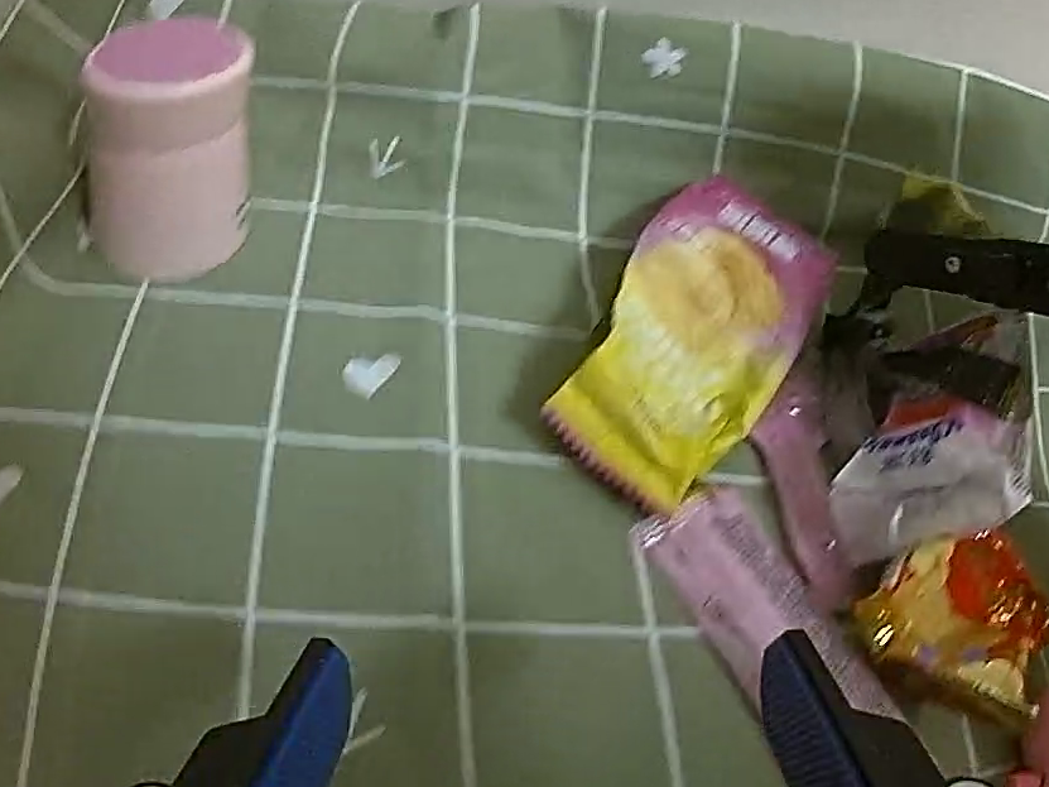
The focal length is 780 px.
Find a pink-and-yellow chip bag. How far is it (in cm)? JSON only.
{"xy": [689, 337], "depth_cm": 23.3}
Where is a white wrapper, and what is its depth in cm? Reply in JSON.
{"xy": [932, 466], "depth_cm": 19.5}
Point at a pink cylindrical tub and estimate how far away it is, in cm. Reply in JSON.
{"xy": [167, 147], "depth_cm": 18.0}
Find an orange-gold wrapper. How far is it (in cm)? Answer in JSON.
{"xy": [956, 624], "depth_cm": 19.4}
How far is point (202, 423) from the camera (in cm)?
18.8
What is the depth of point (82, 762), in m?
0.132
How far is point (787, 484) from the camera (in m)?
0.230
